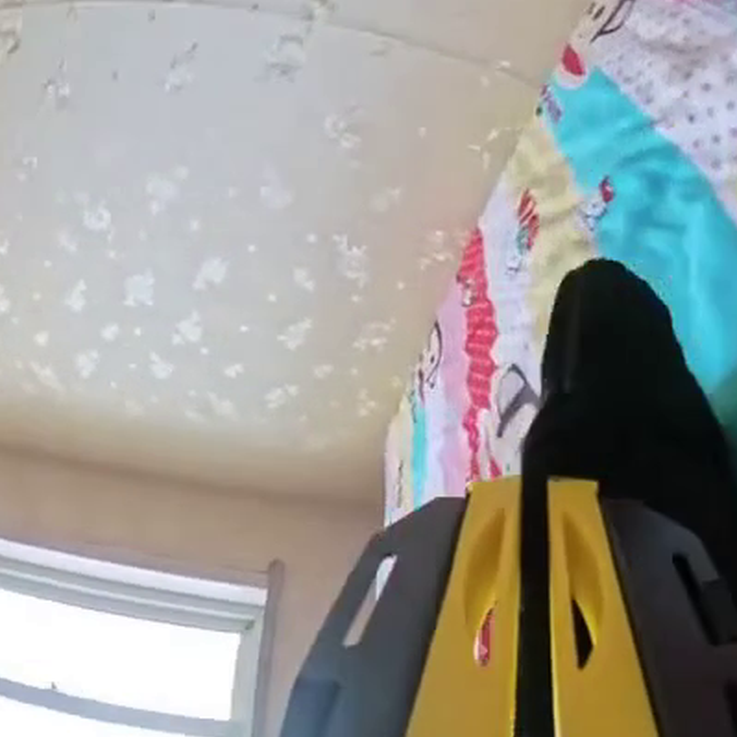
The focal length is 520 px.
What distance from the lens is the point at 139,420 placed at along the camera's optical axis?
1334mm

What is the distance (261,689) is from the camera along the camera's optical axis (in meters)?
1.16

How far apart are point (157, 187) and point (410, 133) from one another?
417mm

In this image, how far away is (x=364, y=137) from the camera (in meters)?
0.75

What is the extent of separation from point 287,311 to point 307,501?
711mm

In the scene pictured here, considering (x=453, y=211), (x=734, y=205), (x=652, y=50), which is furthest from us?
(x=453, y=211)

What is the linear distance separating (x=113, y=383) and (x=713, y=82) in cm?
128.3

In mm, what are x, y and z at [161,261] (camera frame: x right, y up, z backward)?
(-384, 205, -957)

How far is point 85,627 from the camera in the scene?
143.0 centimetres

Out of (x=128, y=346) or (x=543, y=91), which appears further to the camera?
(x=128, y=346)

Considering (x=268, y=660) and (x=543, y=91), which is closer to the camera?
(x=543, y=91)

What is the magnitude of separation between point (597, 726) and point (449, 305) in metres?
0.84

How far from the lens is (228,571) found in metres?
1.38

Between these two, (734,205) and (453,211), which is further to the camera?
(453,211)

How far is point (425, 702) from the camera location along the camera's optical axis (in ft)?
0.20

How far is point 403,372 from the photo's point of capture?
1098mm

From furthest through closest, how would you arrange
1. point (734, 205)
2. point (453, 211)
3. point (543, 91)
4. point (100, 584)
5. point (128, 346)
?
point (100, 584)
point (128, 346)
point (453, 211)
point (543, 91)
point (734, 205)

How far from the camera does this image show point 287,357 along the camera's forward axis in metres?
1.11

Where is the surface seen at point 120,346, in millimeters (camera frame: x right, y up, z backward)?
(-549, 70, -1132)

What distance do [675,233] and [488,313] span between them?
346mm

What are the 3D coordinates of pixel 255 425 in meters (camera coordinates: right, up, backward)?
(-0.281, -0.132, -1.299)

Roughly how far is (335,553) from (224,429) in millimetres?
464

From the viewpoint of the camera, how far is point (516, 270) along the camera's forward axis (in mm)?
565
